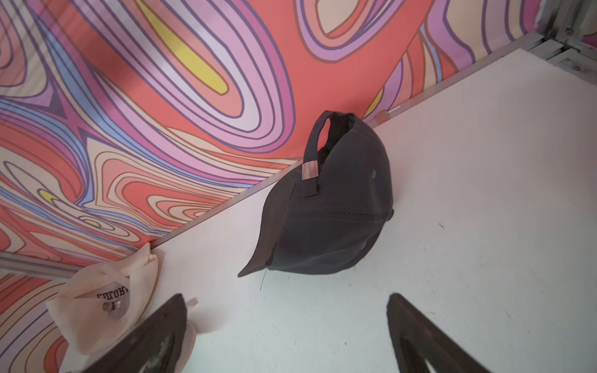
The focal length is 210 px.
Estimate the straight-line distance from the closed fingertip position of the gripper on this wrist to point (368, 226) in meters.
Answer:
0.144

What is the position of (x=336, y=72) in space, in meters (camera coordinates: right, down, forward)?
(0.076, -0.168, 0.331)

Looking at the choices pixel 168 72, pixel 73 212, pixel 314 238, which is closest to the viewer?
pixel 314 238

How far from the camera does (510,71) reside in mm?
296

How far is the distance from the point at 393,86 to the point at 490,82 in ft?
0.421

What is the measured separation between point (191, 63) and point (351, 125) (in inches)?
9.50

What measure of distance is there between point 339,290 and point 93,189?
1.739 feet

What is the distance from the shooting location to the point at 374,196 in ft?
0.718

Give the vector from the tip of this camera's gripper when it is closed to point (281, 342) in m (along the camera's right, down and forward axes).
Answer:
(-0.010, 0.152, 0.194)

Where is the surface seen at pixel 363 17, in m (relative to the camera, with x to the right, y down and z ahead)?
(0.102, -0.213, 0.282)

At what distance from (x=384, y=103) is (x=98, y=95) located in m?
0.468

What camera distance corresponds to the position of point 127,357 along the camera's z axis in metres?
0.062

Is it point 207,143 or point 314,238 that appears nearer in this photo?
point 314,238

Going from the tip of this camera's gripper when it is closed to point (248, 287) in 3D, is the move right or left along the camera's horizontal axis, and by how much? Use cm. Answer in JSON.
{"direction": "left", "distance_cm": 6.9}

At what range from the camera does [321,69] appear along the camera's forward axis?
1.069ft

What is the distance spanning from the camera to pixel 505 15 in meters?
0.299

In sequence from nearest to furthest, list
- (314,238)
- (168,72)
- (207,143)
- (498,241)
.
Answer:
(314,238) < (498,241) < (168,72) < (207,143)

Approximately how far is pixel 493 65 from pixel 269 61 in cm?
33.8

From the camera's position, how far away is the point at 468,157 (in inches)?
10.79

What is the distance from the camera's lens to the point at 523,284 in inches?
7.83

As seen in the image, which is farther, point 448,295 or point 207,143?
point 207,143

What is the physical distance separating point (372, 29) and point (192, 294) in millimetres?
529

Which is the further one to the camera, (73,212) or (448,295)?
(73,212)

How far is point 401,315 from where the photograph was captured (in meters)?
0.083

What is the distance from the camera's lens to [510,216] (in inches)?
8.89

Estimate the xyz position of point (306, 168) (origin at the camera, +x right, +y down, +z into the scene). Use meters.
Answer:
(0.021, -0.019, 0.238)

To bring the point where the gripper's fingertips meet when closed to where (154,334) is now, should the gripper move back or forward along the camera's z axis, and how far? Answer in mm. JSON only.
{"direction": "back", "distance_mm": 22}
